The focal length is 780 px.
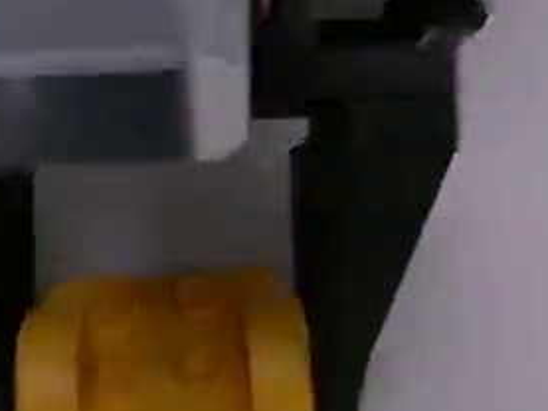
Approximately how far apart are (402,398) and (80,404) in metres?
0.07

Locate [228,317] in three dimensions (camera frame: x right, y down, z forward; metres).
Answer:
(-0.009, 0.022, 0.154)

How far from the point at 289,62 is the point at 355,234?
3.1 cm

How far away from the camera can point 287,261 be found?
192 mm

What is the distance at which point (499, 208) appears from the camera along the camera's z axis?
0.667ft

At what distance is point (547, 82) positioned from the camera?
0.23 metres

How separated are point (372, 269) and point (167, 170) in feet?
0.28

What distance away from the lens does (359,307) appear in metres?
0.14

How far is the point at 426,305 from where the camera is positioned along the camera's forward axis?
187 mm

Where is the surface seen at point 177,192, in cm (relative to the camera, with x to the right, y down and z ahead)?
(-2.5, -0.3, 20.2)

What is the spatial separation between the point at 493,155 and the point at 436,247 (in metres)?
0.04

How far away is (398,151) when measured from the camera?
13.0cm

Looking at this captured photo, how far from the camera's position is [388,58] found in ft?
0.41

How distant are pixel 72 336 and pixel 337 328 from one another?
0.162 feet

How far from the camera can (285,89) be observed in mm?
126

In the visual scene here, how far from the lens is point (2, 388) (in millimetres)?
138

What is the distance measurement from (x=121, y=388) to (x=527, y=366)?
93 millimetres

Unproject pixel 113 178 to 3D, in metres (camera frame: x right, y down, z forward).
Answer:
(-0.042, -0.007, 0.204)
